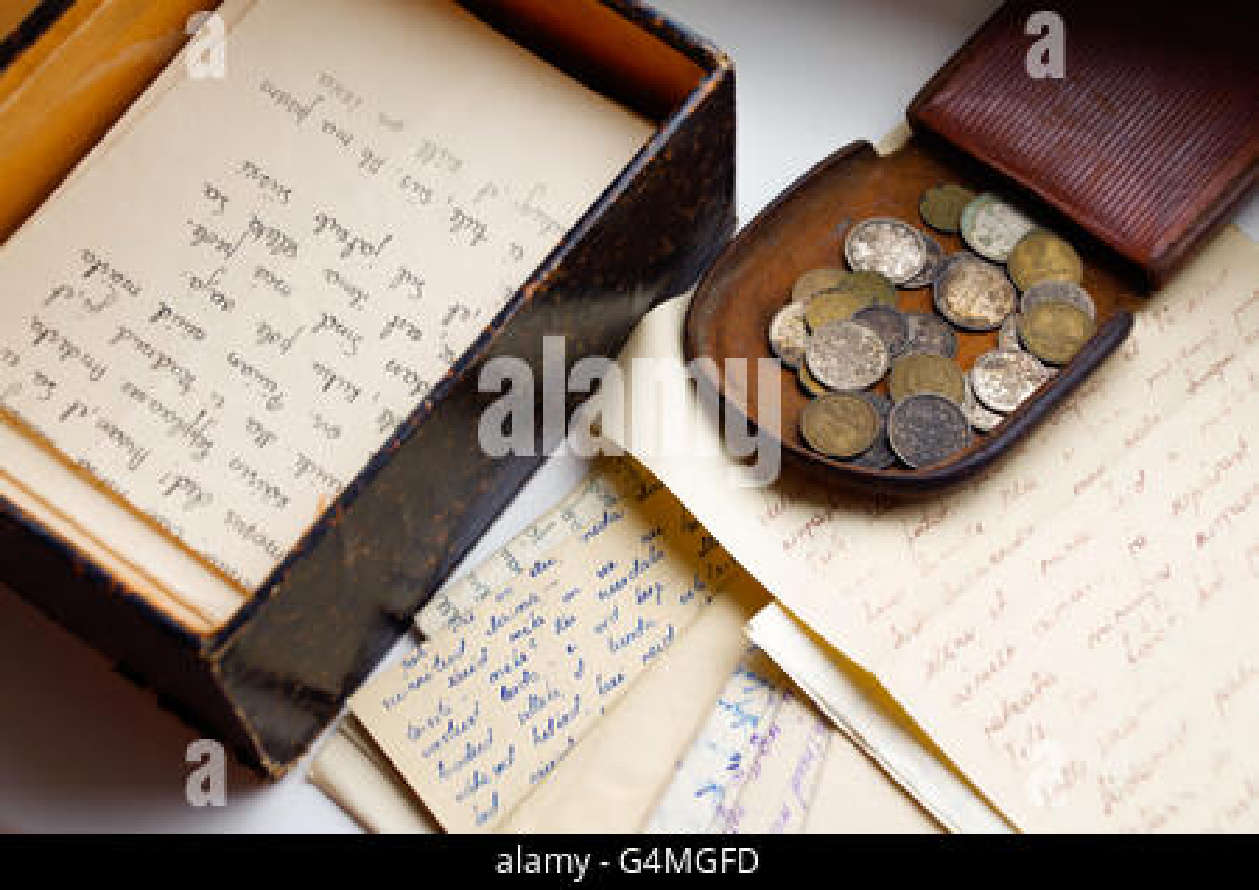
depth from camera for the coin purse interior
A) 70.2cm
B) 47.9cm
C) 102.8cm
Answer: B)
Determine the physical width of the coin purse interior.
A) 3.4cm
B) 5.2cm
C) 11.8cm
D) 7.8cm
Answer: D)
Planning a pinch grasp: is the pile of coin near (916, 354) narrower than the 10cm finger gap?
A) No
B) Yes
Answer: B)
